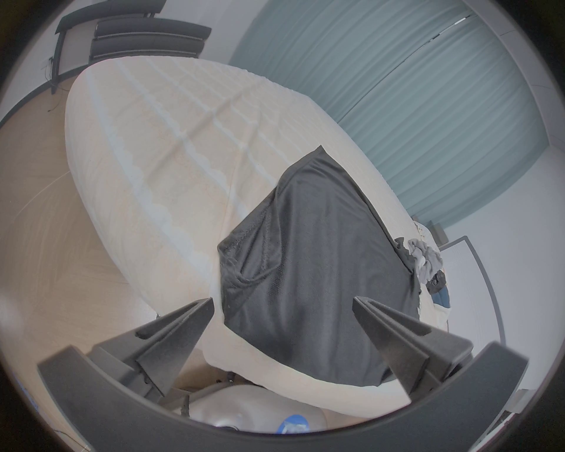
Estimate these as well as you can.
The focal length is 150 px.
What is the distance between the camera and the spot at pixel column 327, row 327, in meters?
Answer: approximately 0.142 meters
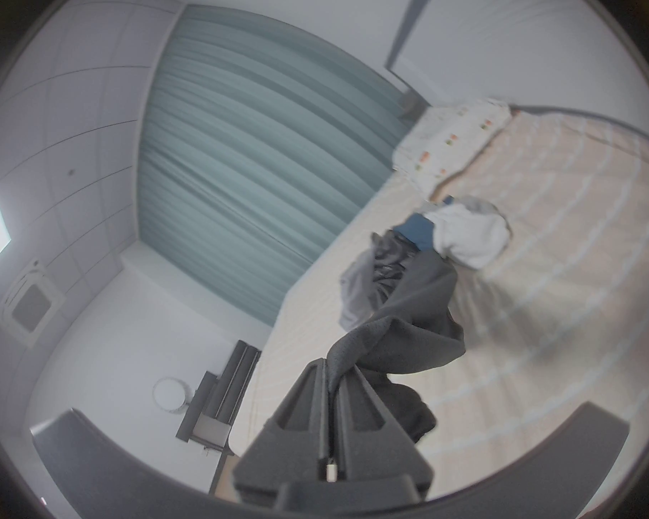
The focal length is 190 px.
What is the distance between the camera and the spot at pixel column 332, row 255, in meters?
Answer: approximately 1.261 meters
